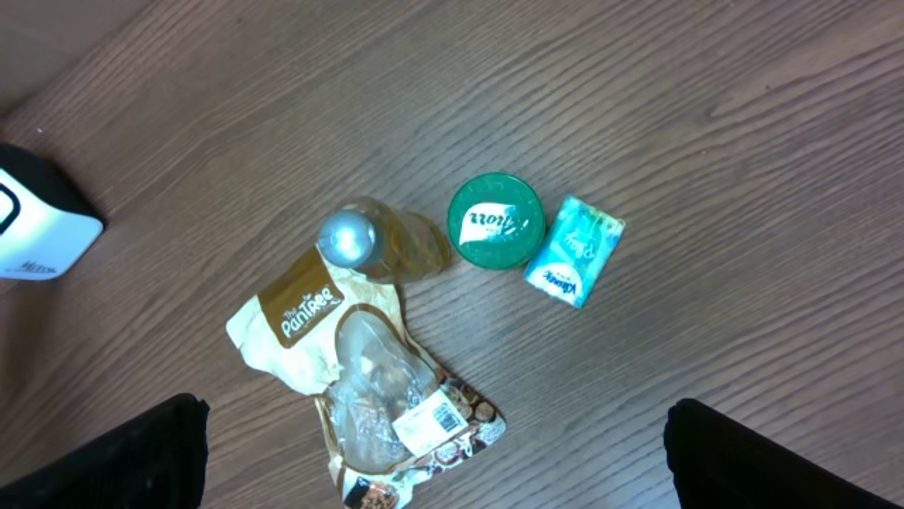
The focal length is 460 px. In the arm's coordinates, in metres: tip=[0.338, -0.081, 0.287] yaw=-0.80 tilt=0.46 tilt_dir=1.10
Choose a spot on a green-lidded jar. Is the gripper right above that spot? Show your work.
Green-lidded jar: at (497, 221)
Spot straight below the gripper: (505, 296)
Gap right in the picture ≈ -0.002 m
Gap up in the picture ≈ 0.056 m
Picture right, in the arm's axes = (cos(yaw), sin(yaw)) = (cos(-0.80), sin(-0.80)) = (0.697, -0.717)
Picture up, in the arm's axes = (-sin(yaw), cos(yaw)) = (0.717, 0.697)
Move = gap right × picture right + gap up × picture up = -0.002 × (0.697, -0.717) + 0.056 × (0.717, 0.697) = (0.039, 0.040) m
Goal = tip + move = (0.338, -0.081) + (0.039, 0.040) = (0.377, -0.041) m
Distance to move = √(0.039² + 0.040²) = 0.056 m
Lined up (within 0.02 m)? 0.056 ≥ 0.02, so no
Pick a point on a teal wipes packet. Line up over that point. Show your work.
Teal wipes packet: at (567, 266)
Spot straight below the gripper: (505, 296)
Gap right in the picture ≈ 0.048 m
Gap up in the picture ≈ 0.025 m
Picture right, in the arm's axes = (cos(yaw), sin(yaw)) = (cos(-0.80), sin(-0.80)) = (0.697, -0.717)
Picture up, in the arm's axes = (-sin(yaw), cos(yaw)) = (0.717, 0.697)
Move = gap right × picture right + gap up × picture up = 0.048 × (0.697, -0.717) + 0.025 × (0.717, 0.697) = (0.051, -0.017) m
Goal = tip + move = (0.338, -0.081) + (0.051, -0.017) = (0.389, -0.098) m
Distance to move = √(0.051² + (-0.017)²) = 0.054 m
Lined up already (within 0.02 m)? 0.054 ≥ 0.02, so no
